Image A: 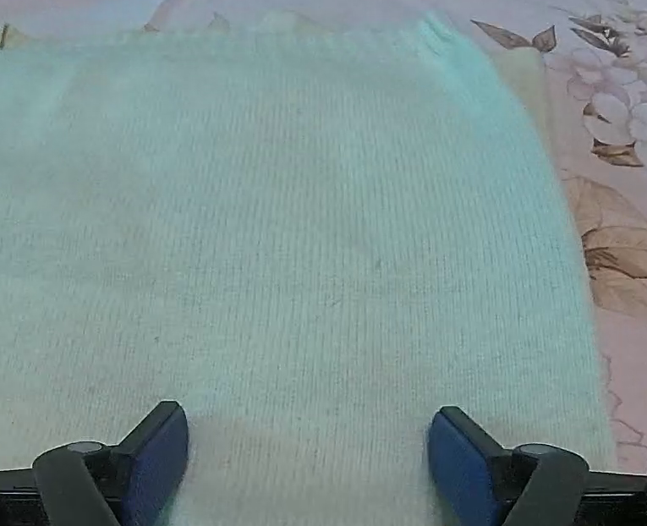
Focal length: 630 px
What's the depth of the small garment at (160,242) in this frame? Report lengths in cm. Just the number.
20.3
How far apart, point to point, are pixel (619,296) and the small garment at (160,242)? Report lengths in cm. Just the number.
15.7
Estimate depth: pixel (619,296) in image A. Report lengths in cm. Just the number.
20.2
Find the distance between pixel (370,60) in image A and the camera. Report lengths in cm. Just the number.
28.8
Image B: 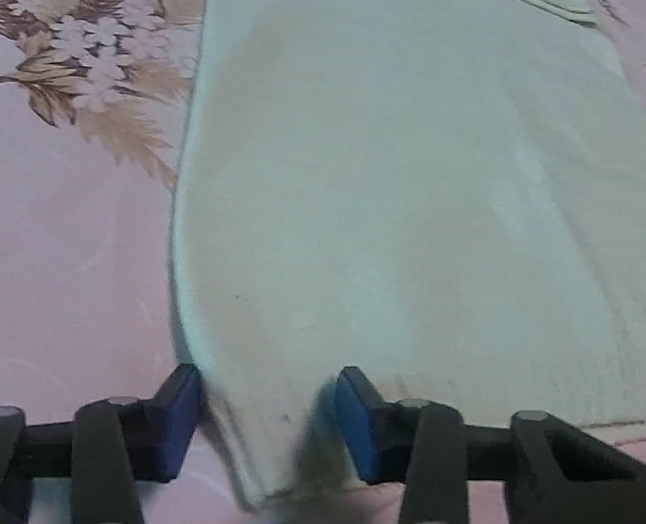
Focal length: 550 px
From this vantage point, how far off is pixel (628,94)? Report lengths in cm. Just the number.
39.9
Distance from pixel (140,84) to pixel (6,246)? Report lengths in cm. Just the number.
9.3
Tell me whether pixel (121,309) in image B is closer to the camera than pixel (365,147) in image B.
yep
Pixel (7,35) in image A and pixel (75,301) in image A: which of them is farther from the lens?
pixel (7,35) in image A
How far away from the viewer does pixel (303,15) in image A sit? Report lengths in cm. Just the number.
32.7
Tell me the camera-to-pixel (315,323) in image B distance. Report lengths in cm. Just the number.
17.6
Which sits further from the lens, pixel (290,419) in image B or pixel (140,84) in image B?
pixel (140,84) in image B
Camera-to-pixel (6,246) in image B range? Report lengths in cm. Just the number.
15.4
